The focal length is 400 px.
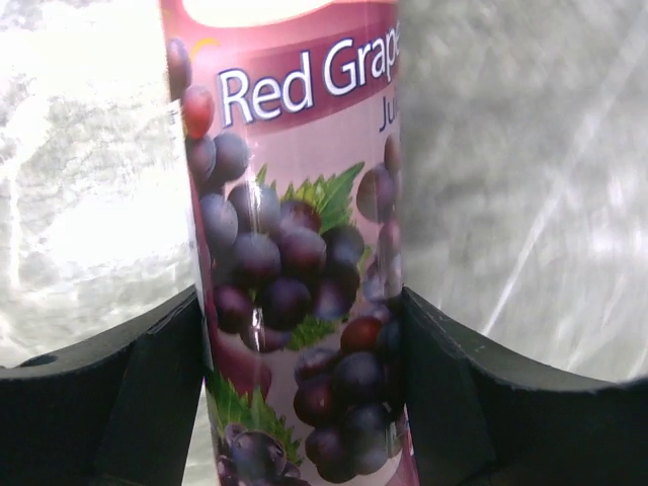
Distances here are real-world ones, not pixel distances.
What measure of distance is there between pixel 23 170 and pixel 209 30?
13.0 cm

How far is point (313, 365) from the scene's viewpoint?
10.9 centimetres

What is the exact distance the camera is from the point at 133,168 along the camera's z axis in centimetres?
18.1

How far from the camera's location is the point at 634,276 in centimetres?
24.4

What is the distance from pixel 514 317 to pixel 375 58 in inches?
7.68

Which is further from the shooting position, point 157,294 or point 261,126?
point 157,294

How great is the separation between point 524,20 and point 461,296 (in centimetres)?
14.3

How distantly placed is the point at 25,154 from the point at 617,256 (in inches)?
12.54

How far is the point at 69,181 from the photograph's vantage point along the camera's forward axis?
0.586 ft

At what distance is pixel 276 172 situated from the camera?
0.102m

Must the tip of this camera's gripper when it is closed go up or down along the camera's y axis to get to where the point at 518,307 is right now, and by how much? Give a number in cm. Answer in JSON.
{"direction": "down", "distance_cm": 2.0}

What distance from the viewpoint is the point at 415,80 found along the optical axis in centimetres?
18.5

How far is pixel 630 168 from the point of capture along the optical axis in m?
0.217

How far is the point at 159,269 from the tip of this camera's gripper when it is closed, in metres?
0.091

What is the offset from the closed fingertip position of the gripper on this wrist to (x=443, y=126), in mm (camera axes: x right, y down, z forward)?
(65, -76, 45)

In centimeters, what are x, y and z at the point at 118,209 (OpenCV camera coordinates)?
(-9.6, -1.7, 18.6)

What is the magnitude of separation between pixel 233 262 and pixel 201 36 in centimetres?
5.9

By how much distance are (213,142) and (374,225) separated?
4.9 cm

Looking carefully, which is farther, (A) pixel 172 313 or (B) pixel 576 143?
(B) pixel 576 143

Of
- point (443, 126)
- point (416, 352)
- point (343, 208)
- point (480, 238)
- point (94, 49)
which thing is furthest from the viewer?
point (480, 238)

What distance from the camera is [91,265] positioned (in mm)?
193

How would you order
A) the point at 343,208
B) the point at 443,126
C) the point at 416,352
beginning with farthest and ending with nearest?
the point at 443,126
the point at 343,208
the point at 416,352

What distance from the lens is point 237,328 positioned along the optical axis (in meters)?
0.099

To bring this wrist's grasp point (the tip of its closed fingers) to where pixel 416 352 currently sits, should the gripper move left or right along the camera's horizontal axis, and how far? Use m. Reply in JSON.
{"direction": "right", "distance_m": 0.026}

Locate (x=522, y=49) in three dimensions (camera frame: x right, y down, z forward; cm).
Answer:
(9.5, -9.3, 18.7)

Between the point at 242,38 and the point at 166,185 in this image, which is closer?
the point at 242,38

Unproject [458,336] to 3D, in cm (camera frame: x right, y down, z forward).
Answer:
(3.3, 2.2, 9.7)
